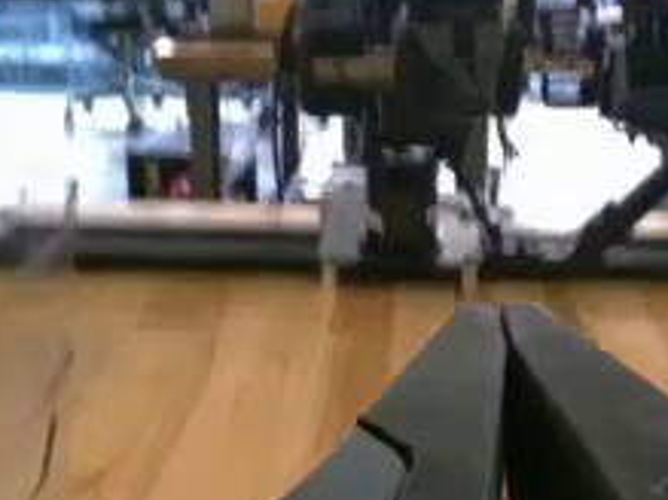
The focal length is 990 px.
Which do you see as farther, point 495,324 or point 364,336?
point 364,336

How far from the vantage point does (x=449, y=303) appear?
2.377 ft

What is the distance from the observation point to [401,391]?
3.22 inches

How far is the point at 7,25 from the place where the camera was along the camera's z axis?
13.905 feet

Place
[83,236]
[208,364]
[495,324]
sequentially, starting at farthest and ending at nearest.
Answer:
[83,236]
[208,364]
[495,324]

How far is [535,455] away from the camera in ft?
0.279

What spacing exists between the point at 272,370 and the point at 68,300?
7.79 inches

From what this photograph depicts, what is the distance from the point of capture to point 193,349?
0.656 metres

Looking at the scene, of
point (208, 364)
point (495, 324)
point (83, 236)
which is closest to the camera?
point (495, 324)

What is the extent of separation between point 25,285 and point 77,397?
20.3cm

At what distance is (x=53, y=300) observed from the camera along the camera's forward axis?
0.741 metres

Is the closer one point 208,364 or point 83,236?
point 208,364

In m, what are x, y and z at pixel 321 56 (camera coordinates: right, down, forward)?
(-0.007, -0.116, 0.584)

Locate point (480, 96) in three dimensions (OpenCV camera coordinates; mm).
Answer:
(84, -88, 557)

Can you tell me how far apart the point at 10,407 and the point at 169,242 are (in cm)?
25.1

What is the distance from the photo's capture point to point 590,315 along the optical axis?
700mm

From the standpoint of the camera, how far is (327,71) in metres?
0.586

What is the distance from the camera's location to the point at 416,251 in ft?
2.523

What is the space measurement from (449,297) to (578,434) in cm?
66.8

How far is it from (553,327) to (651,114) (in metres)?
2.789

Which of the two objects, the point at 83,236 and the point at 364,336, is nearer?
the point at 364,336

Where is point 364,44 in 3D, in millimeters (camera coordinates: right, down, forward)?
(19, -126, 597)
